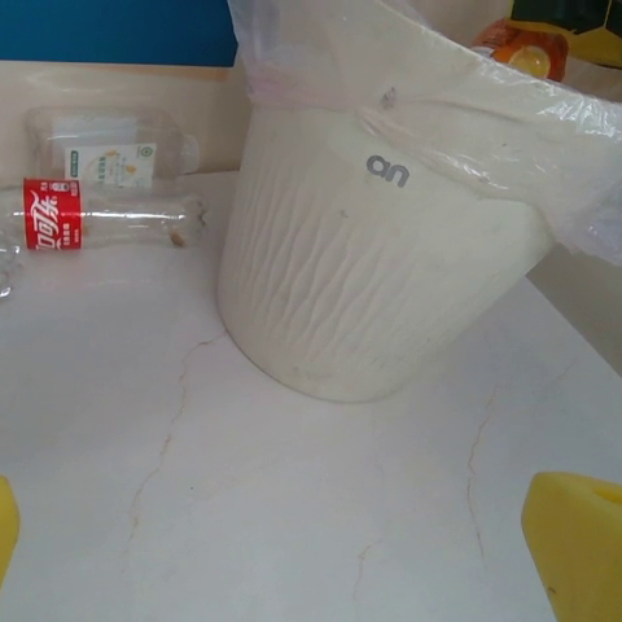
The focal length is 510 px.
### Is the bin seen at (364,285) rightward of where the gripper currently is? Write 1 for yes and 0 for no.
1

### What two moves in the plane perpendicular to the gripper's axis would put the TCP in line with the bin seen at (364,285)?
Shift 2.5in to the right and 2.2in down.

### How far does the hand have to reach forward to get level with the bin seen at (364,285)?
Around 9.2in to go.

